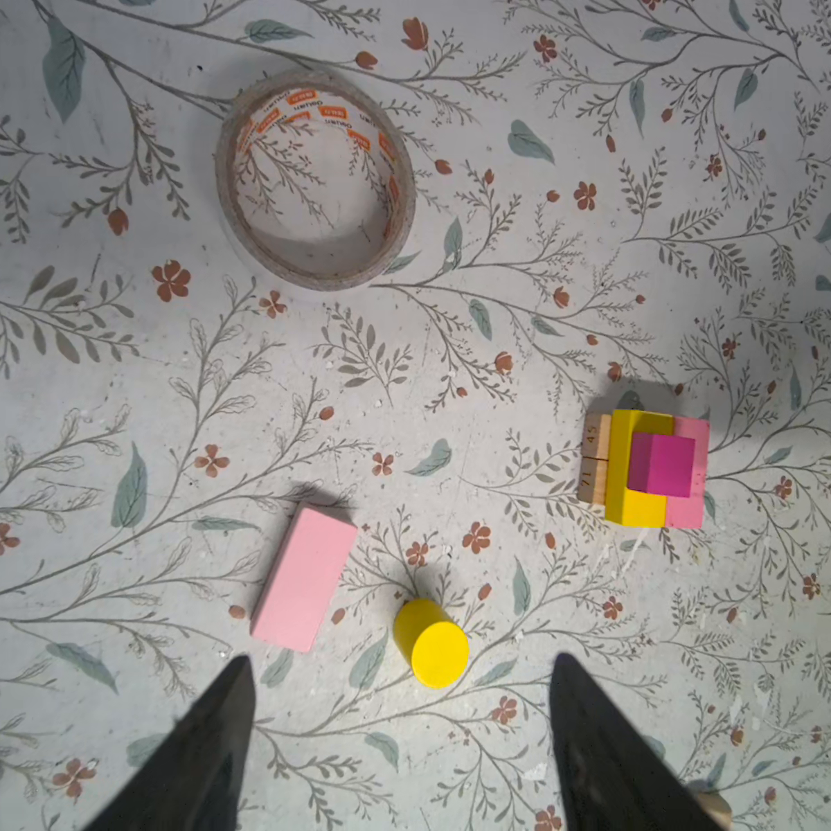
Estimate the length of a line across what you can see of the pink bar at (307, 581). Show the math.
Physical size ≈ 3.1 cm
Edges: (273, 568), (334, 592)
Apparent size = √((334 − 273)² + (592 − 568)²) = 66 px
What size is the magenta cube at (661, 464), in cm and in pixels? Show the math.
Physical size ≈ 3.4 cm
Edges: (630, 461), (693, 468)
Apparent size = √((693 − 630)² + (468 − 461)²) = 63 px
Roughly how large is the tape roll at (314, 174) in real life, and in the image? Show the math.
Physical size ≈ 8.9 cm
Edges: (223, 211), (406, 151)
Apparent size = √((406 − 223)² + (211 − 151)²) = 193 px
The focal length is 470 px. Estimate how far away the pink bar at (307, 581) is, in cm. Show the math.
Depth = focal length × physical size ÷ apparent size = 470 × 3.1 ÷ 66 = 22.1 cm
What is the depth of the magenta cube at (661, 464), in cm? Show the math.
Depth = focal length × physical size ÷ apparent size = 470 × 3.4 ÷ 63 = 25.4 cm
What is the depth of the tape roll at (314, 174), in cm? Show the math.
Depth = focal length × physical size ÷ apparent size = 470 × 8.9 ÷ 193 = 21.7 cm
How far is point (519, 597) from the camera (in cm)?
27.2
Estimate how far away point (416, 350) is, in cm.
25.1
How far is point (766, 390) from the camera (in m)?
0.330
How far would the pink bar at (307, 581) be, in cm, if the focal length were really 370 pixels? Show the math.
Depth = focal length × physical size ÷ apparent size = 370 × 3.1 ÷ 66 = 17.4 cm
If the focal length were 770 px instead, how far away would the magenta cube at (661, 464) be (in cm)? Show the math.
Depth = focal length × physical size ÷ apparent size = 770 × 3.4 ÷ 63 = 41.6 cm
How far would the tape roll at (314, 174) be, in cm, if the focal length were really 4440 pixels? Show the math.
Depth = focal length × physical size ÷ apparent size = 4440 × 8.9 ÷ 193 = 204.7 cm
